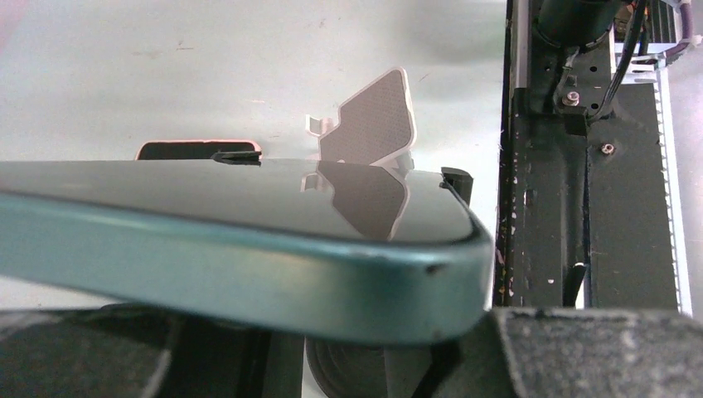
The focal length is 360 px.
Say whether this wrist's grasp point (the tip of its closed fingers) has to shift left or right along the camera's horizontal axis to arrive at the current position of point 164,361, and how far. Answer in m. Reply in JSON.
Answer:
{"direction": "left", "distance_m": 0.019}

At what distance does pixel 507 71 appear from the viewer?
0.36 m

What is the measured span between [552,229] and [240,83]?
0.37 m

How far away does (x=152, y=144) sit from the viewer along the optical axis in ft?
1.33

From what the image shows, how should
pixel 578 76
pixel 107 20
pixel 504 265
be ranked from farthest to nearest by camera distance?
pixel 107 20
pixel 578 76
pixel 504 265

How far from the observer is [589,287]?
28.4 centimetres

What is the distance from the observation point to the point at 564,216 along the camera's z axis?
1.001ft

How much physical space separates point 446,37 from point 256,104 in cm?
22.5

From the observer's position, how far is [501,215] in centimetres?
32.0

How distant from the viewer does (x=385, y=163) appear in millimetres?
239

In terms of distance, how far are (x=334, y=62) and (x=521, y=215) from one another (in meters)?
0.26

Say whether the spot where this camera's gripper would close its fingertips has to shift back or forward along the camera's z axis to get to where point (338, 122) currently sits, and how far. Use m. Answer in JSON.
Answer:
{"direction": "forward", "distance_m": 0.135}

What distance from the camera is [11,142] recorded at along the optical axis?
1.525ft

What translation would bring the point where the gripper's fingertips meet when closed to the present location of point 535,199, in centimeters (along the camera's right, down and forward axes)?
(16.4, -1.8, 16.5)

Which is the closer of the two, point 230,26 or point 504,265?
point 504,265

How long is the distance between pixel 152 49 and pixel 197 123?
151mm

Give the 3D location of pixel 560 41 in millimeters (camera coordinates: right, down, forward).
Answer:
(196, -150, 334)

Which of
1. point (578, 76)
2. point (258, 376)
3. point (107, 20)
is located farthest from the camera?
point (107, 20)

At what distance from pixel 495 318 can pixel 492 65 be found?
1.256 feet

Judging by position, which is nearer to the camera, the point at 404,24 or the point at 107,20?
the point at 404,24

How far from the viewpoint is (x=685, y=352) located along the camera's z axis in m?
0.03

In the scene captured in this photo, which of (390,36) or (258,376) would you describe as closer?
(258,376)

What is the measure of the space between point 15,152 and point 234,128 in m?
0.31

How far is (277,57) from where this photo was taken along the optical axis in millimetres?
424

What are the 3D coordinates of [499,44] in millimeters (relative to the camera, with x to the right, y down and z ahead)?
(154, -164, 374)

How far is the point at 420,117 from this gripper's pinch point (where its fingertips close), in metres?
0.25

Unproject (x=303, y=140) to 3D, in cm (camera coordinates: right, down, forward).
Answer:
(-5.4, -6.3, 38.1)
